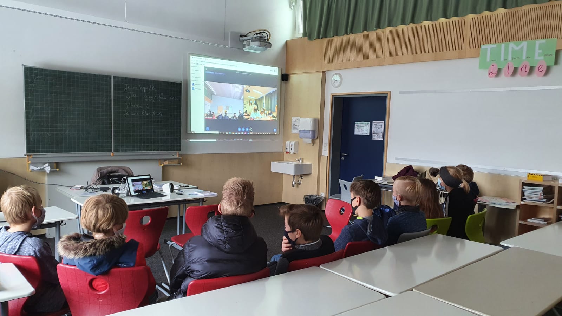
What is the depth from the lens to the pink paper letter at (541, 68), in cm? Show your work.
Opposite edges: (540, 60), (540, 76)
True span across the view ≈ 19.1 cm
Apparent span = 76 - 60 = 16 px
Focal length ≈ 390 px
Depth = focal length * true span / apparent span = 390 * 19.1 / 16 = 465.6 cm
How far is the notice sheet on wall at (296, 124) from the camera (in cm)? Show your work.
Opposite edges: (295, 116), (294, 133)
True span across the view ≈ 32.2 cm
Apparent span = sqrt((295 - 294)^2 + (133 - 116)^2) = 17 px
Depth = focal length * true span / apparent span = 390 * 32.2 / 17 = 738.7 cm
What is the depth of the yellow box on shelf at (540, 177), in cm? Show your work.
Opposite edges: (526, 176), (553, 178)
True span across the view ≈ 30.2 cm
Apparent span = sqrt((553 - 526)^2 + (178 - 176)^2) = 27 px
Depth = focal length * true span / apparent span = 390 * 30.2 / 27 = 436.2 cm
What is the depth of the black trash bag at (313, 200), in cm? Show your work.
Opposite edges: (303, 197), (323, 201)
True span across the view ≈ 35.6 cm
Apparent span = sqrt((323 - 303)^2 + (201 - 197)^2) = 20 px
Depth = focal length * true span / apparent span = 390 * 35.6 / 20 = 694.2 cm
